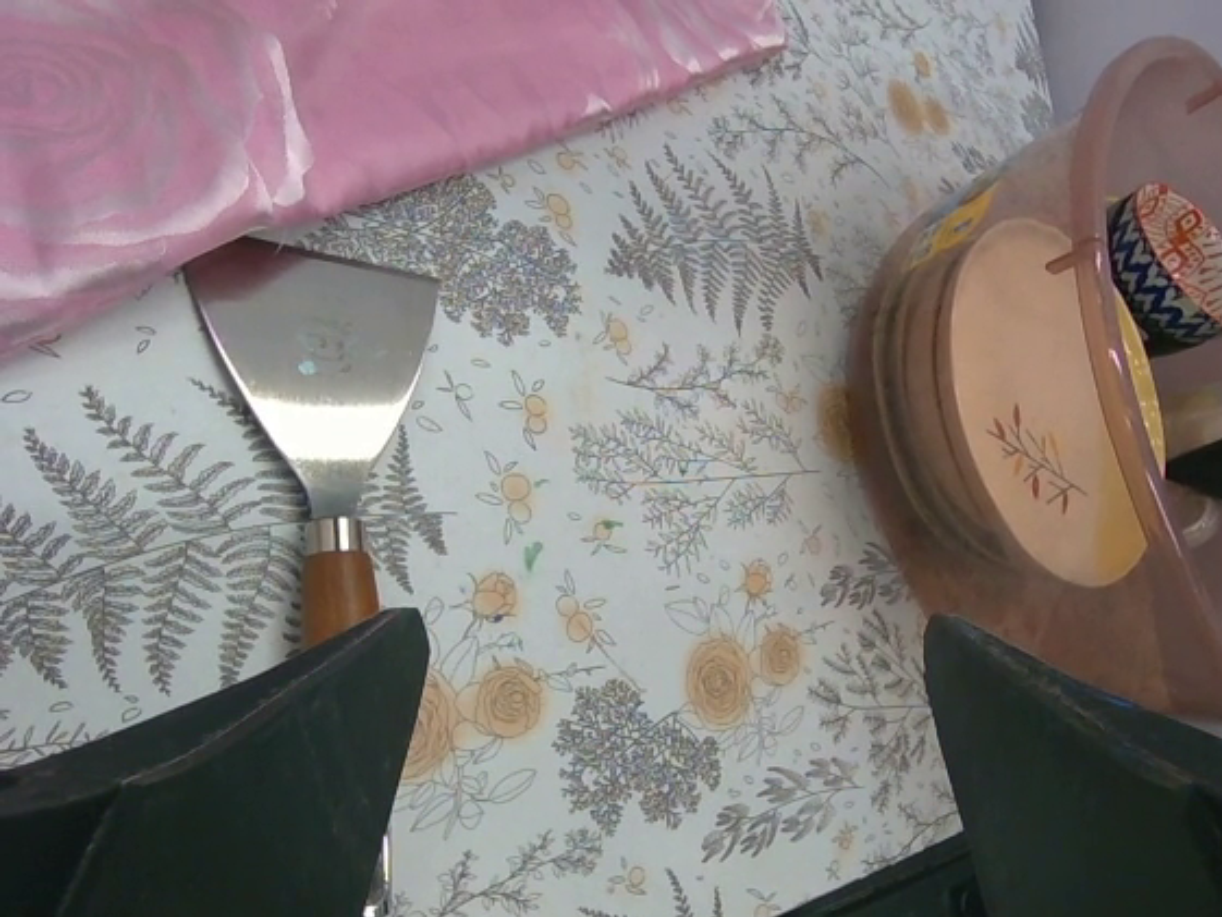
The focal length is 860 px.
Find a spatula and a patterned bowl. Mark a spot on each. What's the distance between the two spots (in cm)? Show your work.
Spatula: at (316, 336), depth ≈ 29.1 cm
Patterned bowl: at (1179, 273), depth ≈ 53.2 cm
Difference across the image ≈ 44.9 cm
Depth difference = 53.2 - 29.1 = 24.1 cm
Total distance = √(difference across the image² + depth difference²) = √(44.9² + 24.1²) = 51.0 cm
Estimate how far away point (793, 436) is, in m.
0.448
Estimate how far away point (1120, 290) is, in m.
0.550
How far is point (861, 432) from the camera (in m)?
0.477
